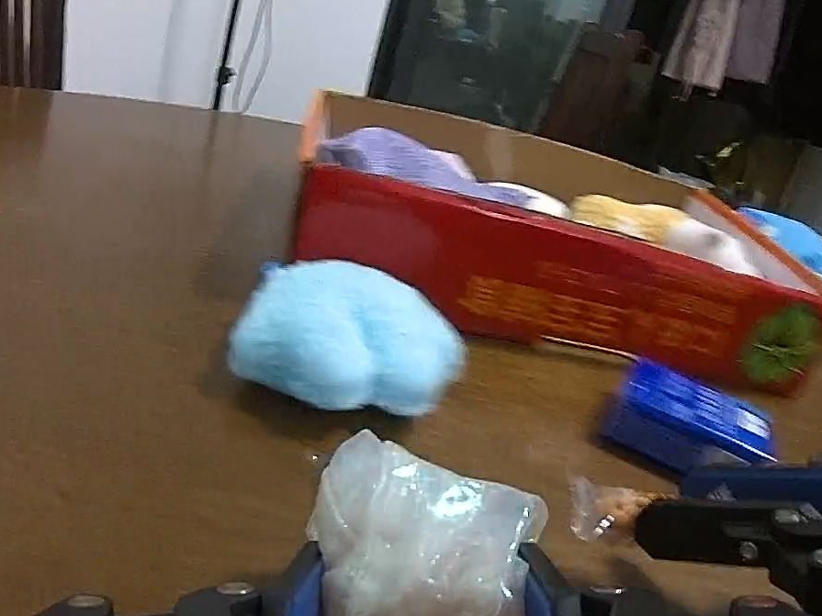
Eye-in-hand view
Does the blue plush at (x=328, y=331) measure wider than 5 centimeters? Yep.
The camera is staying still. Which way should the blue tissue pack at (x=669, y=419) move so it's centred from side to side in the photo? Left.
As the image shows it, is the blue plush left or right of the cardboard box at (x=501, y=269)? Left.
In the photo, is the blue tissue pack further right or further left than the plastic bag at (x=425, y=572)? Right.
When the plastic bag at (x=425, y=572) is moved over to the cardboard box at (x=501, y=269), does it end up farther from the camera or closer to it? Farther.
In the image, is the blue tissue pack up or down from the cardboard box at (x=501, y=269)? Down.
